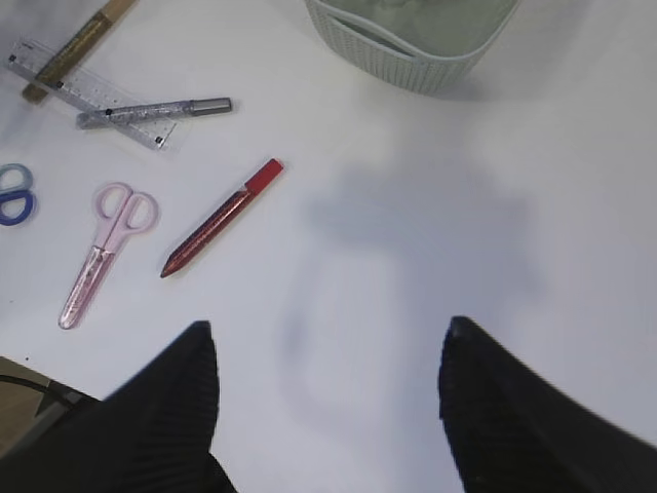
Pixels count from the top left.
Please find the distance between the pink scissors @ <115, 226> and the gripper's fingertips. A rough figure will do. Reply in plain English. The Euclidean distance from the gripper fingertips to the pink scissors @ <115, 226> is 14 inches.
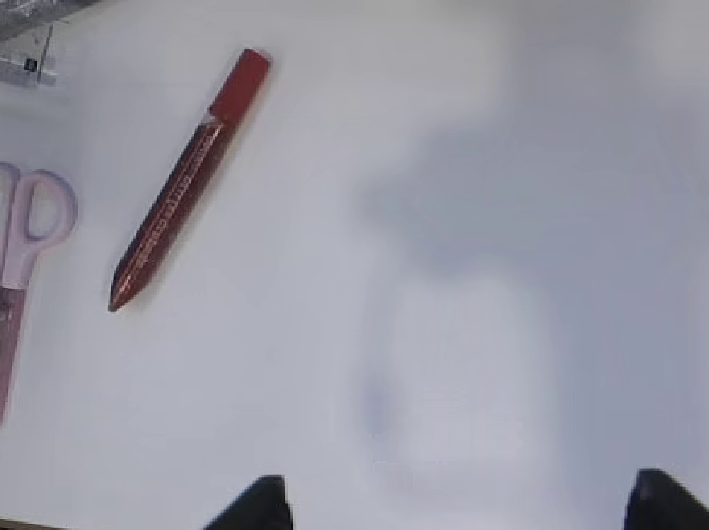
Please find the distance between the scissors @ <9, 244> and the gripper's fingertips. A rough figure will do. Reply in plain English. The Euclidean distance from the gripper fingertips to the scissors @ <9, 244> is 12 inches.
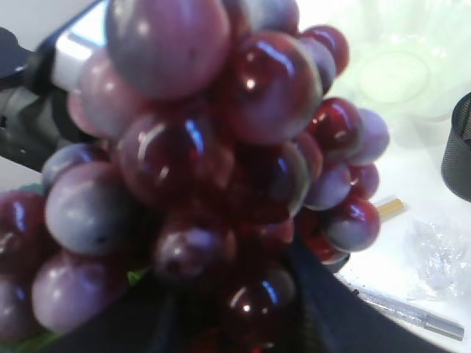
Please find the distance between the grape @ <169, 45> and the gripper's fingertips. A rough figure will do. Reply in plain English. The Euclidean distance from the gripper fingertips to the grape @ <169, 45> is 3 inches.
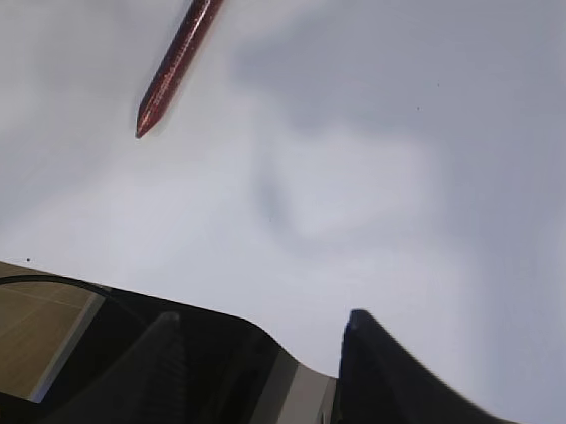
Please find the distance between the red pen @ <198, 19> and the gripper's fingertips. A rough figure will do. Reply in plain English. The Euclidean distance from the gripper fingertips to the red pen @ <198, 19> is 8 inches.
